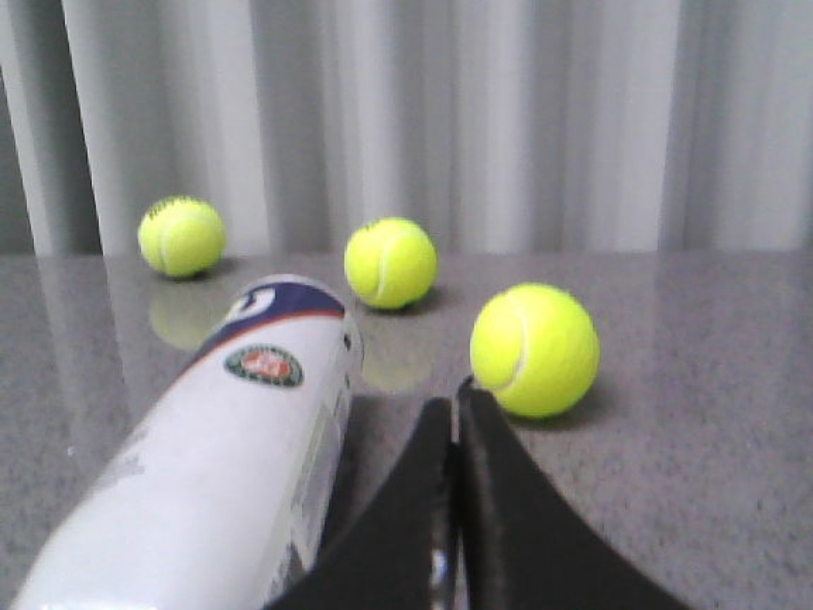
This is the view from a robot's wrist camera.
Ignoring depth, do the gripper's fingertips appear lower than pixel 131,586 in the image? no
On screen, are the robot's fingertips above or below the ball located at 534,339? below
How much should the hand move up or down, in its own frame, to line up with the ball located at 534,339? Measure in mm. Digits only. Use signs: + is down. 82
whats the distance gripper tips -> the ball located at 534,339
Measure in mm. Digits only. 216
